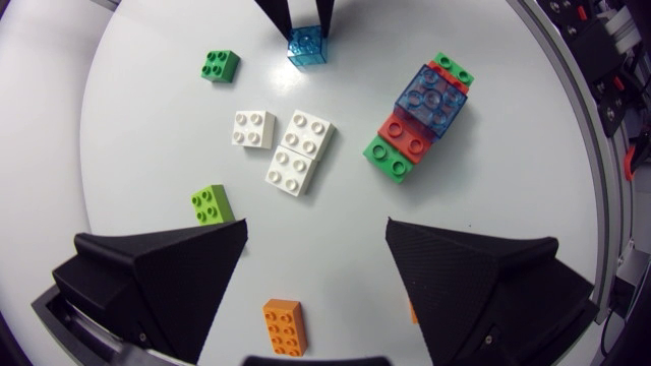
> Distance from the spot at pixel x=327, y=144 to the orange brick seen at x=283, y=326 (centimetres)? A rough figure will do. Say it as you would aloud.
seventeen centimetres
> Distance from the spot at pixel x=398, y=319 to the spot at pixel x=176, y=195 (centimetres)? A rough figure will do. Say it as you would aloud.
twenty-seven centimetres
> Distance from the spot at pixel x=334, y=192 to the spot at pixel x=193, y=195 (centimetres)? A rough figure will do. Say it as you would aloud.
fourteen centimetres
> Distance from the spot at pixel x=390, y=189 to the spot at pixel x=353, y=141 (centimetres)? A rough figure will do. Say it as you would aloud.
five centimetres
> Which sits closer to the camera, the spot at pixel x=176, y=195 or the spot at pixel x=390, y=189, in this frame?
the spot at pixel x=390, y=189
> Range to the orange brick seen at x=283, y=326 (centimetres)? A rough figure will do. Say it as you would aloud.
eighteen centimetres
